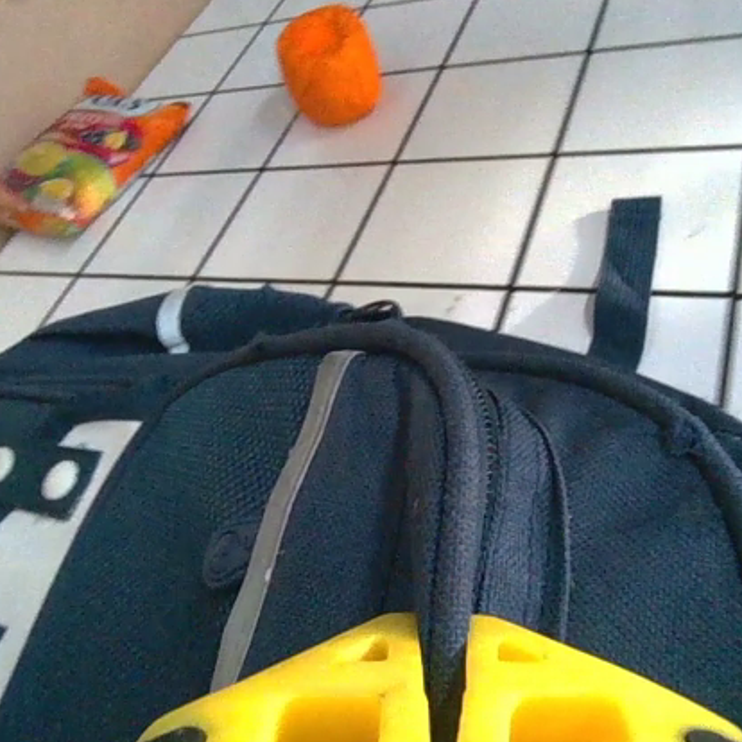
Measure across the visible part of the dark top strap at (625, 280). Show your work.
Actual span ≈ 2.2 cm
Edges: (600, 277), (649, 284)
Span in pixels = √((649 − 600)² + (284 − 277)²) = 49 px
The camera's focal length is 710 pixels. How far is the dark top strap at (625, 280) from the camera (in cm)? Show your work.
Depth = focal length × actual span ÷ span in pixels = 710 × 2.2 ÷ 49 = 31.9 cm
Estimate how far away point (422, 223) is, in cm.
39.2
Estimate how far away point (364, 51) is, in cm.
45.2
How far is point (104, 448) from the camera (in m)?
0.239
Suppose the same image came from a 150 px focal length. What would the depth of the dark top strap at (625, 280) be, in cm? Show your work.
Depth = focal length × actual span ÷ span in pixels = 150 × 2.2 ÷ 49 = 6.7 cm
